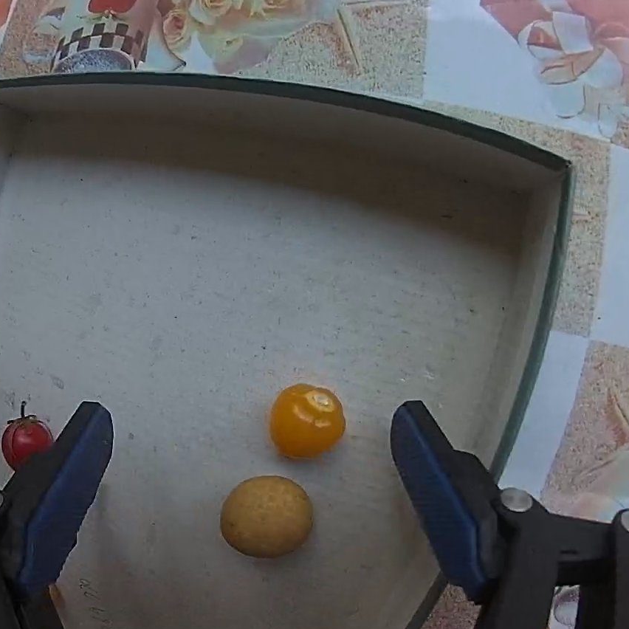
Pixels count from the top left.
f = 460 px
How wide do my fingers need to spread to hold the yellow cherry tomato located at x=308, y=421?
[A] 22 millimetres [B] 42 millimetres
A
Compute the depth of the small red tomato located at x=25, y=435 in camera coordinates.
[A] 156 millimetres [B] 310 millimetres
A
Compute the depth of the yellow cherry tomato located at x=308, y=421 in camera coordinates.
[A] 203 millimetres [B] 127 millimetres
B
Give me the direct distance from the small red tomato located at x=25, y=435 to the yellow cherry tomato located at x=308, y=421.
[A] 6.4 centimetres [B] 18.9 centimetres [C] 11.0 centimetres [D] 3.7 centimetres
C
